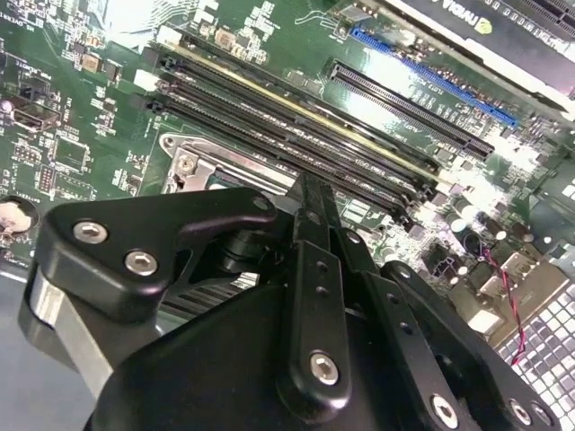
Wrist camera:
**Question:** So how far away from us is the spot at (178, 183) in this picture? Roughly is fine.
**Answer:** It's roughly 8 in from the lens.

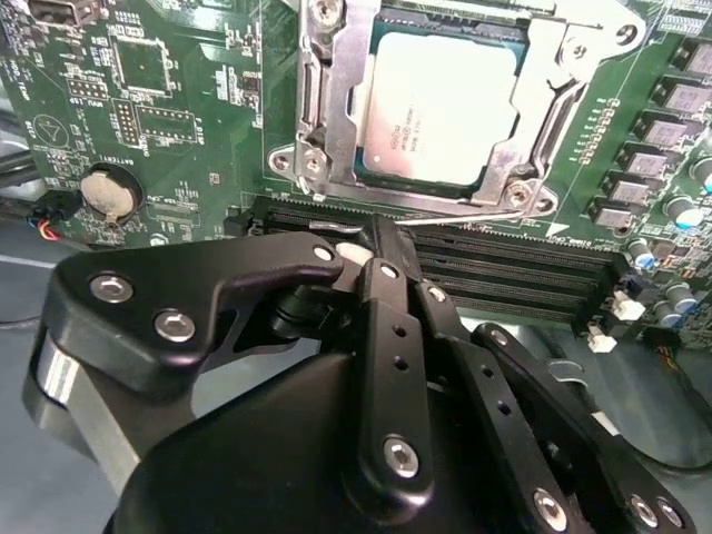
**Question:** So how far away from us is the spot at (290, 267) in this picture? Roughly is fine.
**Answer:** It's roughly 4 in from the lens.

